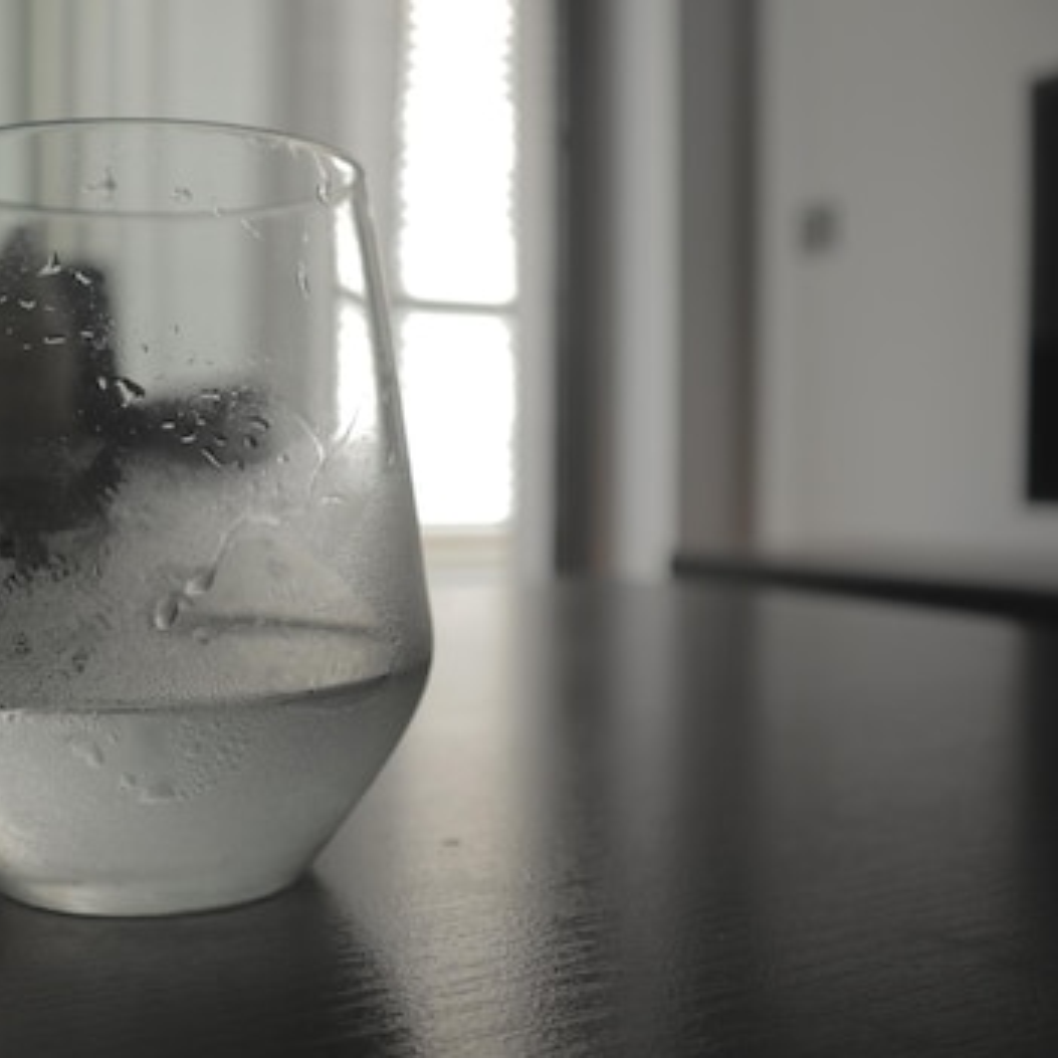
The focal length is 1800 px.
* **the glass base at pixel <140, 896> distance from lens:** 0.258 meters
